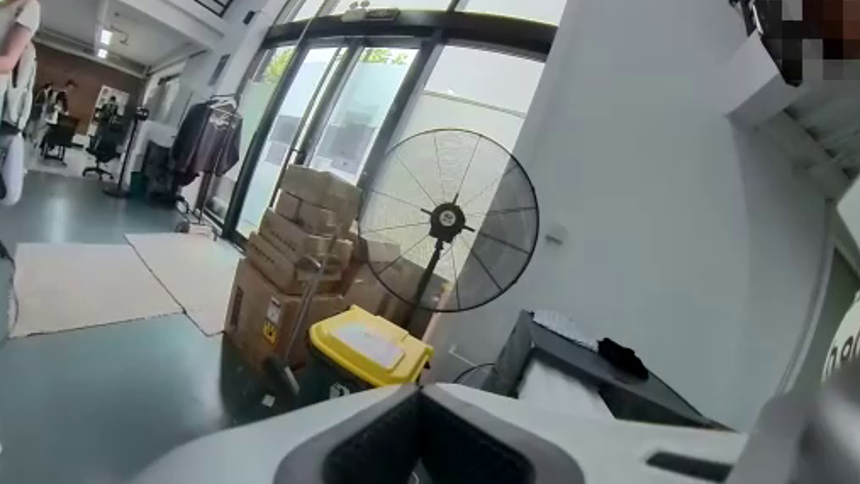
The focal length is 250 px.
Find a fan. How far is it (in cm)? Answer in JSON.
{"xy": [448, 216], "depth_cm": 101.2}
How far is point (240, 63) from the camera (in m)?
2.498
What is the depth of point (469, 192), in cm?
107.6
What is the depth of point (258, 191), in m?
2.458
